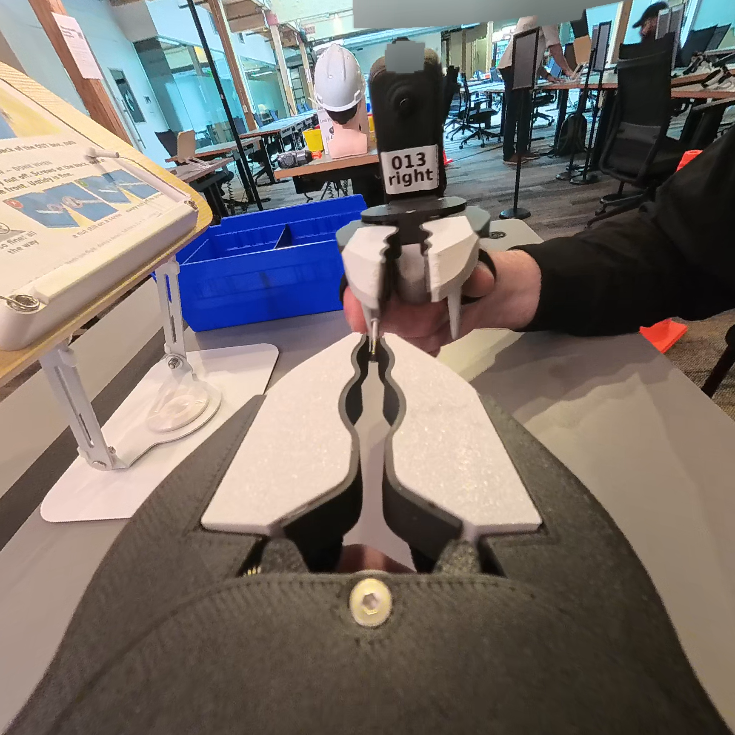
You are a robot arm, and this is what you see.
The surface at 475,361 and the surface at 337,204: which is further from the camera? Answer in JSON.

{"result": "surface at 337,204"}

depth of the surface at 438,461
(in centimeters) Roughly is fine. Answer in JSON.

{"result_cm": 8}

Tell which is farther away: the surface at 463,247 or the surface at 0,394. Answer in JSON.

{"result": "surface at 0,394"}

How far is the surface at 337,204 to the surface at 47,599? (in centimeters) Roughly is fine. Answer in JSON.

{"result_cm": 57}

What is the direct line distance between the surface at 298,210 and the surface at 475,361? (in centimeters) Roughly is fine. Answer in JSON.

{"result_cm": 41}

